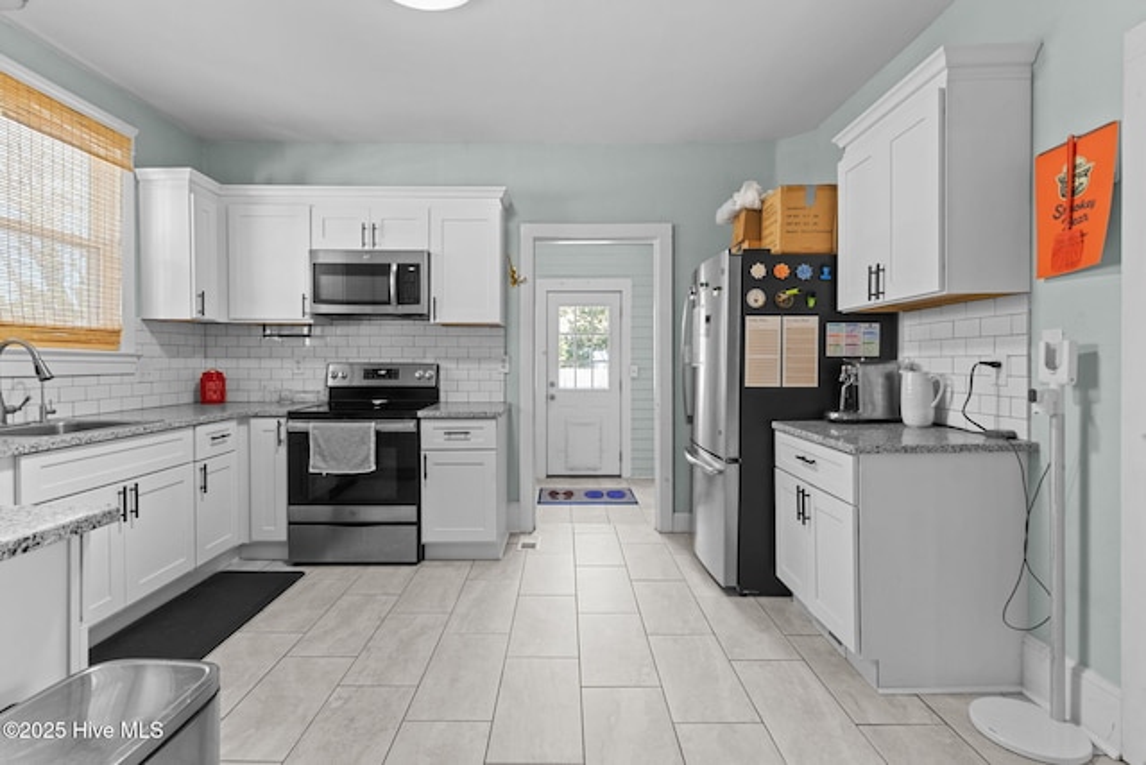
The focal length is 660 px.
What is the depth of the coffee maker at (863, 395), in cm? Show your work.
Opposite edges: (826, 415), (899, 415)
Physical size ~ 33.9 cm
Size in the image = 899 - 826 = 73 px
Distance = focal length * physical size / size in the image = 660 * 33.9 / 73 = 306.5 cm
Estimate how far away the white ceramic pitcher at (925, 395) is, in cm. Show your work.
Opposite edges: (922, 370), (922, 427)
Physical size ~ 23.8 cm
Size in the image = 427 - 370 = 57 px
Distance = focal length * physical size / size in the image = 660 * 23.8 / 57 = 275.6 cm
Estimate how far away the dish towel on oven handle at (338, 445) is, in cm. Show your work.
Opposite edges: (309, 448), (376, 448)
Physical size ~ 37.3 cm
Size in the image = 376 - 309 = 67 px
Distance = focal length * physical size / size in the image = 660 * 37.3 / 67 = 367.4 cm
